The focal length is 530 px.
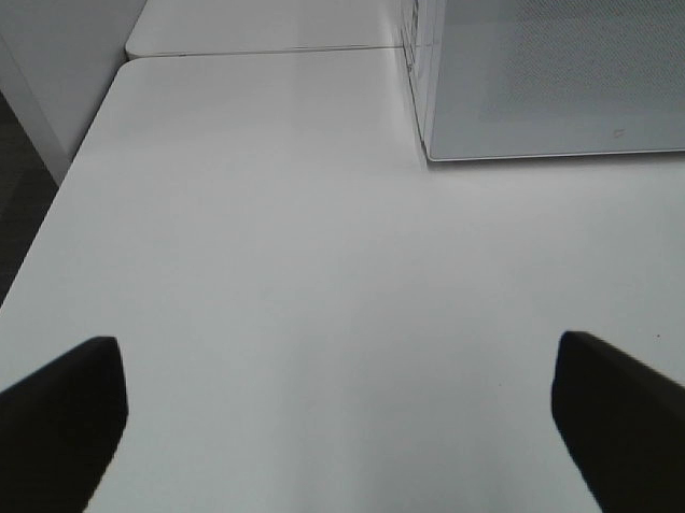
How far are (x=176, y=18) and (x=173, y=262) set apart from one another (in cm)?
45.7

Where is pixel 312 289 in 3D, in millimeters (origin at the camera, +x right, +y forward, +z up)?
(-24, 426, -27)

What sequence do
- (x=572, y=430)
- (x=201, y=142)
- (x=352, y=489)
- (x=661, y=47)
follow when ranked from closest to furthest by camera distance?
1. (x=572, y=430)
2. (x=352, y=489)
3. (x=661, y=47)
4. (x=201, y=142)

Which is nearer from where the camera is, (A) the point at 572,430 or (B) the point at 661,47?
(A) the point at 572,430

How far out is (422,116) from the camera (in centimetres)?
49.2

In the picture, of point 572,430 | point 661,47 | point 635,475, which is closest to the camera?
point 635,475

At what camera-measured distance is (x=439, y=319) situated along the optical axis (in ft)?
1.311

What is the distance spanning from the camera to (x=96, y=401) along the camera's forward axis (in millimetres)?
108

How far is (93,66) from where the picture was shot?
631 millimetres

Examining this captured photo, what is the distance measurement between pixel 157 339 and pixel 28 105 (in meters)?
0.310

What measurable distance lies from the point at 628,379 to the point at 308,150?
468mm

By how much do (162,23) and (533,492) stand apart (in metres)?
0.725

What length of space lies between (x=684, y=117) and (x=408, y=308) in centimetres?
29.2

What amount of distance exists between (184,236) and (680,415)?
1.441 feet

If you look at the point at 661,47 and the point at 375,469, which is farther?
the point at 661,47

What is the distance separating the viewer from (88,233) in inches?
19.16

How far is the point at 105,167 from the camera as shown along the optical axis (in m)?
0.550

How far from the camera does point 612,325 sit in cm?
38.3

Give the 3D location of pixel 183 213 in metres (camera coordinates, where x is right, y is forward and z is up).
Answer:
(-0.148, 0.495, 0.040)

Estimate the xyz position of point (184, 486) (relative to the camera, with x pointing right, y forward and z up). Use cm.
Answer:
(-9.7, 33.6, -14.1)

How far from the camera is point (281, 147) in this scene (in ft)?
1.786

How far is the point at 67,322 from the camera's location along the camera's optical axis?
423 millimetres

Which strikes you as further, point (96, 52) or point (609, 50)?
point (96, 52)
